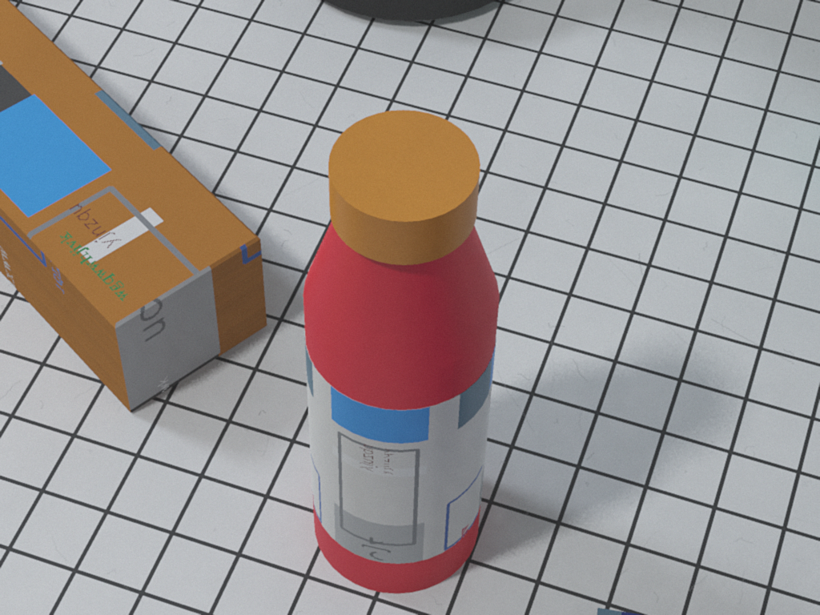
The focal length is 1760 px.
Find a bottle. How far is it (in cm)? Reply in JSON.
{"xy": [399, 354], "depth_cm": 36.3}
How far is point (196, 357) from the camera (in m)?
0.475
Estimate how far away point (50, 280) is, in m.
0.464
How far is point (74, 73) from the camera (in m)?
0.496
